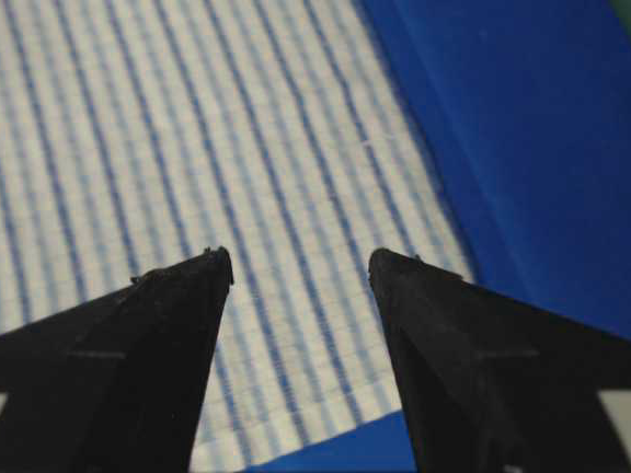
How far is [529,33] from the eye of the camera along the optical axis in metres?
0.411

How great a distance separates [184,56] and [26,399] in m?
0.343

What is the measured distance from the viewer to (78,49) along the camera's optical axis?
1.294 feet

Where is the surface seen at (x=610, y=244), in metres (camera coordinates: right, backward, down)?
(0.155, -0.372, 0.004)

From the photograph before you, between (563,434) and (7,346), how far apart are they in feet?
0.231

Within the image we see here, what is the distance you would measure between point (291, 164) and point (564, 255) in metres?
0.151

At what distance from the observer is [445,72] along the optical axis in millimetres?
401

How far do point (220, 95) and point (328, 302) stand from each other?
13.1 cm

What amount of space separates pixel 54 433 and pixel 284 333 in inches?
11.04

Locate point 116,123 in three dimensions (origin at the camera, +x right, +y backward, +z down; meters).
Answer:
(-0.109, -0.381, -0.062)

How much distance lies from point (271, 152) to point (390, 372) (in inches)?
5.22

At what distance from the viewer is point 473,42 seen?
407 mm

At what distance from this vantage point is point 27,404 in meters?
0.078

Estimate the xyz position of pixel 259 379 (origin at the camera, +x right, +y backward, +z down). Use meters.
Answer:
(-0.028, -0.344, 0.070)

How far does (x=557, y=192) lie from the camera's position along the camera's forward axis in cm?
38.1

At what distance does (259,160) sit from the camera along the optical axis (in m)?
0.380

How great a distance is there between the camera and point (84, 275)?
35.3 cm

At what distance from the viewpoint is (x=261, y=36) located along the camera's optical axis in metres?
0.403
